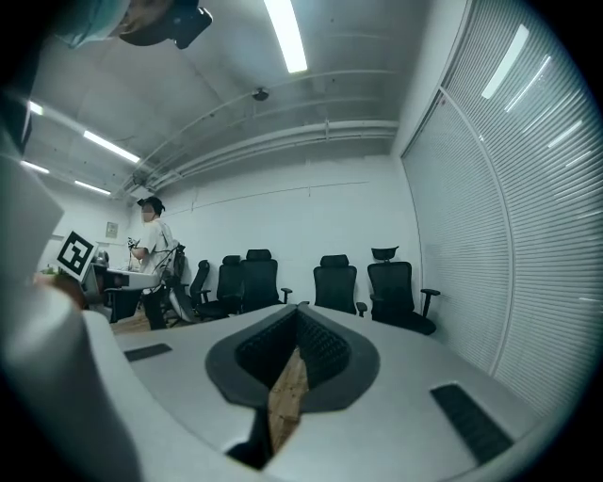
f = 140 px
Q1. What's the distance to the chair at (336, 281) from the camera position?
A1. 1.58 meters

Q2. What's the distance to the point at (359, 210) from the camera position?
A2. 1.85 meters

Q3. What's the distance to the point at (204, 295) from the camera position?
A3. 1.73 meters

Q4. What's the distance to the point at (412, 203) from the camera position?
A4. 1.46 meters

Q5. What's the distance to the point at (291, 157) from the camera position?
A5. 2.18 meters

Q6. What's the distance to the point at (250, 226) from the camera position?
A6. 2.15 meters

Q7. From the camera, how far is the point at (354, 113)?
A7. 1.79 meters

